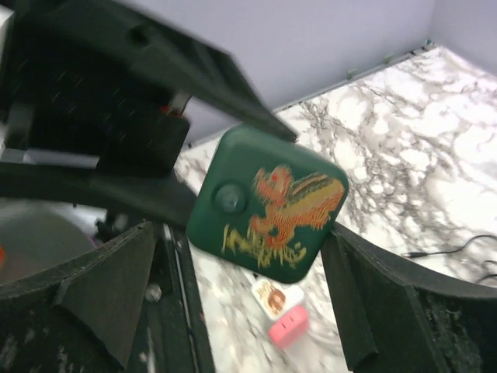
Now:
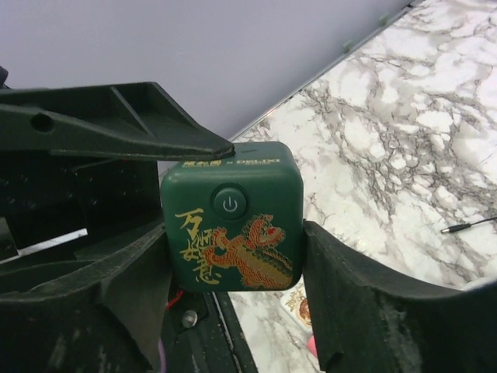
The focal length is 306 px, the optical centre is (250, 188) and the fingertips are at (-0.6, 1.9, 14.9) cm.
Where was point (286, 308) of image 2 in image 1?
[256, 295]
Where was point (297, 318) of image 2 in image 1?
[265, 306]
